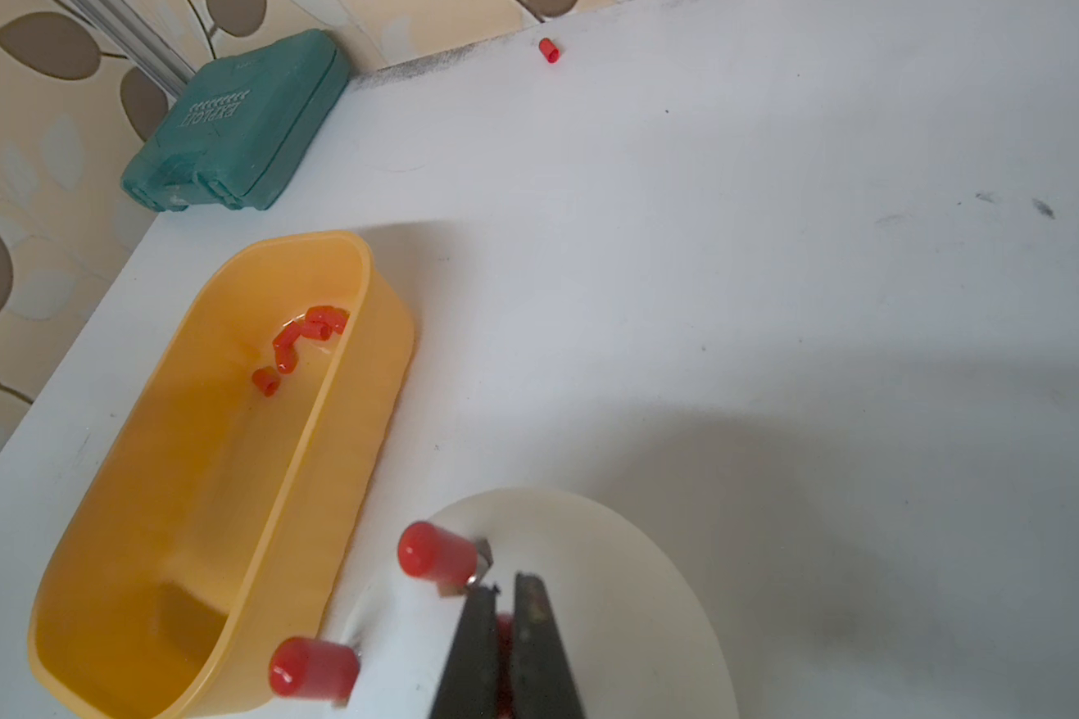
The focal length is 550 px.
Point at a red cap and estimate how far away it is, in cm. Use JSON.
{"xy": [315, 667], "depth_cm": 12.8}
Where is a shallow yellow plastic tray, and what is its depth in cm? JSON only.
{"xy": [201, 548], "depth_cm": 35.4}
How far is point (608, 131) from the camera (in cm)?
37.0
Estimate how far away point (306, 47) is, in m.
0.561
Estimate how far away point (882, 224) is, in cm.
25.2
